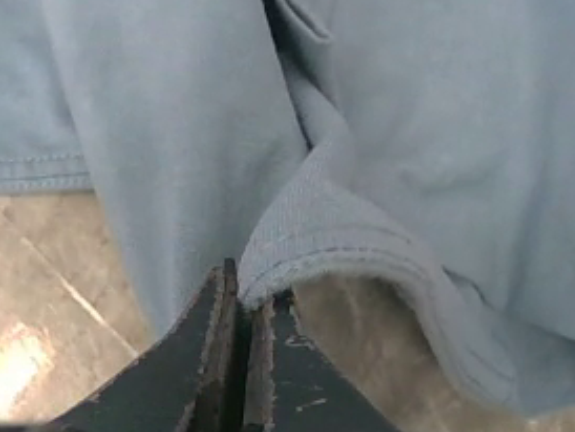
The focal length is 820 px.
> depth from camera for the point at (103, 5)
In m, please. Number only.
0.215
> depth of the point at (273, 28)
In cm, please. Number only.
24.8
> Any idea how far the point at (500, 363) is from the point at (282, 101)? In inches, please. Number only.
3.7
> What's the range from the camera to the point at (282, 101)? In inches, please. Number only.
8.6
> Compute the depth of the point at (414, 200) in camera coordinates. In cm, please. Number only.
23.9
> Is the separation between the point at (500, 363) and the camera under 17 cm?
no
